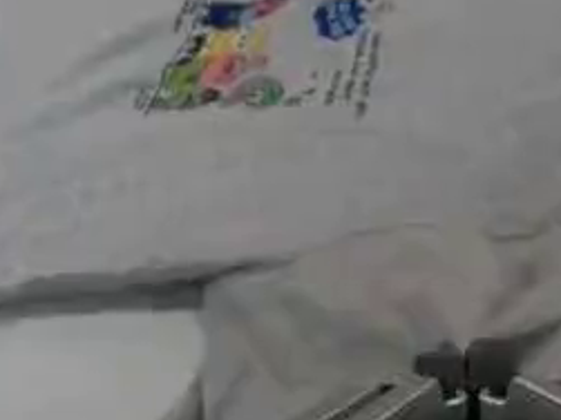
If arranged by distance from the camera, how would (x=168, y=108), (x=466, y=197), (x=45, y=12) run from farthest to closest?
(x=45, y=12)
(x=168, y=108)
(x=466, y=197)

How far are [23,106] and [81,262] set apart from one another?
0.555ft

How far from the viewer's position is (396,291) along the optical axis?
1.036ft

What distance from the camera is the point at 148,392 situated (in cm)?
33.1

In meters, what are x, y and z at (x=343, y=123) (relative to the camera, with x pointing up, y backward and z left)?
(0.049, -0.424, -0.037)

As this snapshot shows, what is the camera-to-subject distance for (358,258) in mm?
338

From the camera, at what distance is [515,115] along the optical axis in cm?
39.0

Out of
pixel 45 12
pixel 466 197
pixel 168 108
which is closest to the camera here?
pixel 466 197

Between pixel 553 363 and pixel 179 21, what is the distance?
0.385m

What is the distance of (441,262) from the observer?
32.0 centimetres

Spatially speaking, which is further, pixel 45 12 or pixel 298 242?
pixel 45 12

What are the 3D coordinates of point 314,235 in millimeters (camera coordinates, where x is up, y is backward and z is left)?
(-12, -365, -17)

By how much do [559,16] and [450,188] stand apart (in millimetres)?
168

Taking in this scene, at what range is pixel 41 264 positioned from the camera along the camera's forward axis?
40.4 cm

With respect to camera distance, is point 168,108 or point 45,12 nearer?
point 168,108

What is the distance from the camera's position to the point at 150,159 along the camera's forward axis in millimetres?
444

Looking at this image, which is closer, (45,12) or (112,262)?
(112,262)

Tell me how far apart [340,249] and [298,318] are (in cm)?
4.2

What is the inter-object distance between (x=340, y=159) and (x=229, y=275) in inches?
3.50

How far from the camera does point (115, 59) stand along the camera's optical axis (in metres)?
0.540

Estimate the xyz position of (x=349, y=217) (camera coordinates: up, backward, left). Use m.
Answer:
(-0.004, -0.368, -0.035)

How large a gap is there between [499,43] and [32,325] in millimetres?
299

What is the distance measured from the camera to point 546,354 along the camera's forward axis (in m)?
0.282
